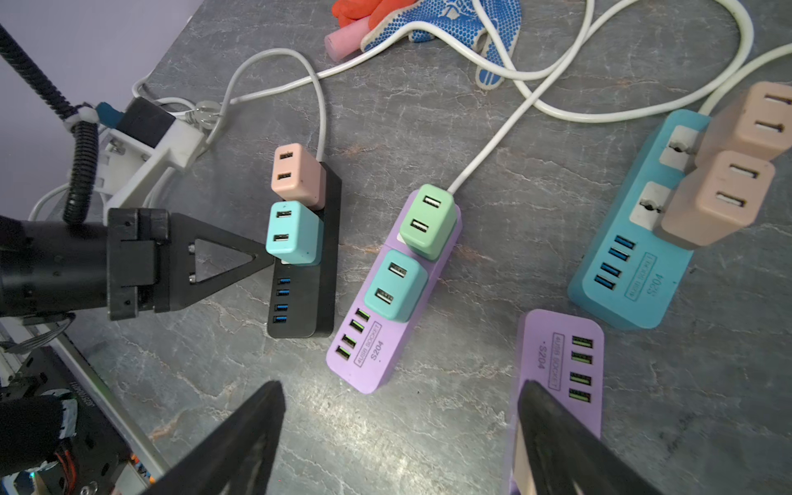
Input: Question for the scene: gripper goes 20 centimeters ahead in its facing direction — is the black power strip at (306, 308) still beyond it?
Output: No.
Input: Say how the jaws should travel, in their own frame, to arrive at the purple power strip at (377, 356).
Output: 1.5 centimeters left / 8.6 centimeters down / 9.3 centimeters forward.
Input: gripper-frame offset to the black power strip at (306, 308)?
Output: 7.8 centimeters left / 7.1 centimeters down / 12.9 centimeters forward.
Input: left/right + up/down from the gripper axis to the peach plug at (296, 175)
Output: 8.1 centimeters left / 2.9 centimeters up.
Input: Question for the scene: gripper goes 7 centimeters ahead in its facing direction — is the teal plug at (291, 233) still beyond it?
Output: Yes.
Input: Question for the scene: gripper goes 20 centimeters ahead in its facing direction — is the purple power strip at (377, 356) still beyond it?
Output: No.
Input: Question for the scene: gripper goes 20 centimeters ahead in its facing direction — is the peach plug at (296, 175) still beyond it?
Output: No.
